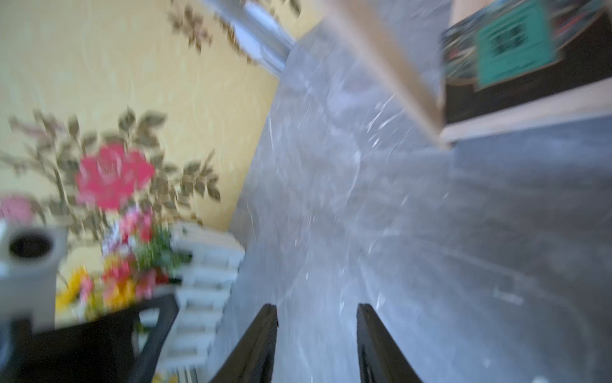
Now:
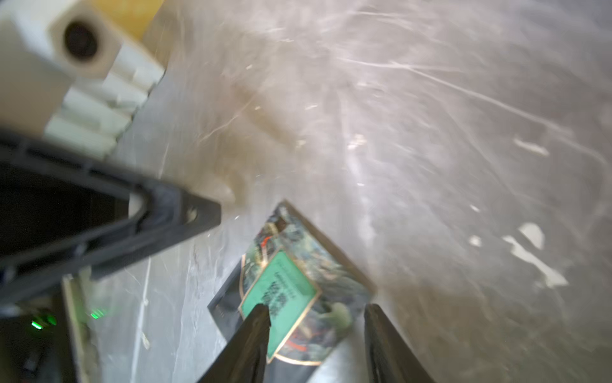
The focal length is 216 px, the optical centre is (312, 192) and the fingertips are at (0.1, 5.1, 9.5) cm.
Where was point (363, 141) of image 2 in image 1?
[383, 300]
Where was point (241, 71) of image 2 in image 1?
[291, 247]
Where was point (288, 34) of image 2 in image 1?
[315, 213]
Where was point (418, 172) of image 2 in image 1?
[430, 327]
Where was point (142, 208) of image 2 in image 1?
out of view
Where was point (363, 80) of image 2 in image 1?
[370, 246]
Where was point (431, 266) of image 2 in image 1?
out of view
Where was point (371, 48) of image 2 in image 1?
[369, 220]
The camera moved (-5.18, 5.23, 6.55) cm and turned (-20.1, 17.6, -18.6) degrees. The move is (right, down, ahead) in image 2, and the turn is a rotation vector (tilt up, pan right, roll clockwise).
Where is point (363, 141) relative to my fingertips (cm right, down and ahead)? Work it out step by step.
Match in image 1: (383, 300)
Lens distortion: small, but non-square pixels can throw off triangulation
Estimated depth ≈ 14.0 cm
Right of the camera ≈ 3.3 cm
Down from the camera ≈ -3.1 cm
From the fingertips = (right, down, depth) − fingertips = (3.3, -3.1, 14.0) − (0.1, 5.1, 9.5) = (3.2, -8.2, 4.5) cm
If I closed now, would that point be between the fingertips? no
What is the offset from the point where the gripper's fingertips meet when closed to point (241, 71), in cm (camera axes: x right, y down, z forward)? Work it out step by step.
Match in image 1: (291, 247)
Lens distortion: small, but non-square pixels can throw off triangulation
Estimated depth ≈ 21.3 cm
Right of the camera ≈ -7.0 cm
Down from the camera ≈ -11.1 cm
From the fingertips = (right, down, depth) − fingertips = (-7.0, -11.1, 21.3) − (0.1, 5.1, 9.5) = (-7.1, -16.2, 11.8) cm
If I closed now, would that point be between the fingertips? no
